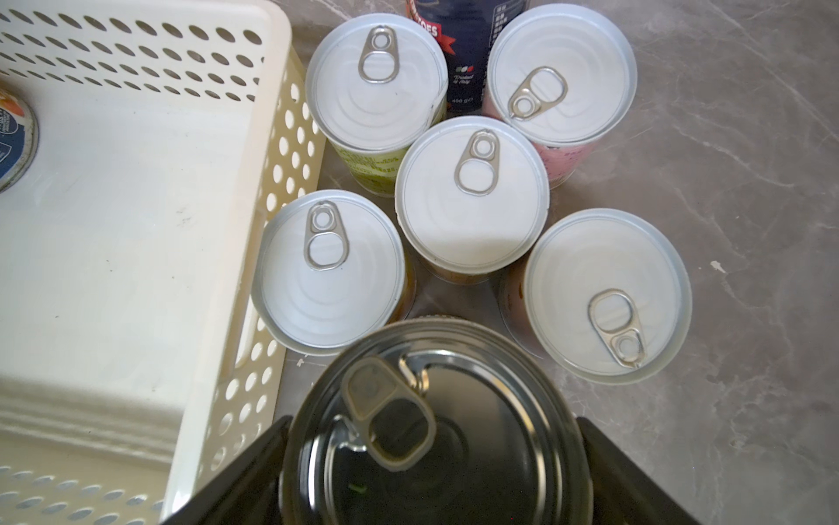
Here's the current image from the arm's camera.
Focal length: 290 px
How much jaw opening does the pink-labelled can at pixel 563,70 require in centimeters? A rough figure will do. about 7 cm
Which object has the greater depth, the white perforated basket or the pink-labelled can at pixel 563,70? the white perforated basket
